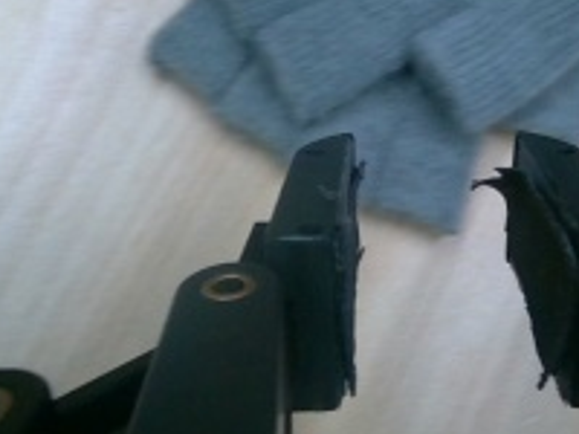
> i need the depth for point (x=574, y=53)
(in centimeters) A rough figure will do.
Looks like 16 centimeters.
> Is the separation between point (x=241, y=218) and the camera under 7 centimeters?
no
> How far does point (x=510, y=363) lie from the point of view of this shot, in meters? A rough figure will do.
It's about 0.16 meters away.
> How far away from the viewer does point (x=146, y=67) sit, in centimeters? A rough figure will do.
Roughly 17 centimeters from the viewpoint.
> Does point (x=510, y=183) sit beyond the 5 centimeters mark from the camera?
yes
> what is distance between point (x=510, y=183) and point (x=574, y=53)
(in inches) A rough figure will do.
My estimate is 3 inches.
